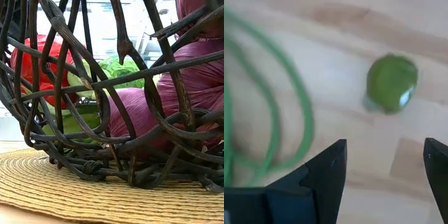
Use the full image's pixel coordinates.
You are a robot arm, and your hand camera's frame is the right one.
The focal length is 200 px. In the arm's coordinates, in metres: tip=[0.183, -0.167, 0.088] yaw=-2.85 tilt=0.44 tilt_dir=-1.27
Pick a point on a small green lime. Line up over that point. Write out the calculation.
Small green lime: at (392, 83)
Going straight down, the gripper lands at: (376, 137)
Error right in the picture ≈ 0.012 m
Error up in the picture ≈ 0.050 m
Picture right, in the arm's axes = (cos(yaw), sin(yaw)) = (cos(-2.85), sin(-2.85)) = (-0.958, -0.287)
Picture up, in the arm's axes = (-sin(yaw), cos(yaw)) = (0.287, -0.958)
Move = error right × picture right + error up × picture up = 0.012 × (-0.958, -0.287) + 0.050 × (0.287, -0.958) = (0.003, -0.051) m
Goal = tip + move = (0.183, -0.167) + (0.003, -0.051) = (0.186, -0.218) m
Distance to move = √(0.003² + (-0.051)²) = 0.051 m
Lined up to begin with (within 0.02 m)? 0.051 ≥ 0.02, so no
